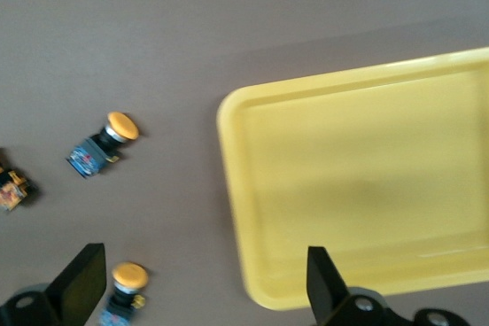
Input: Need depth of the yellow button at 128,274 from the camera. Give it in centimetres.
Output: 40.9
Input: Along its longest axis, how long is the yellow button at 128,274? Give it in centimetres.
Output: 4.3
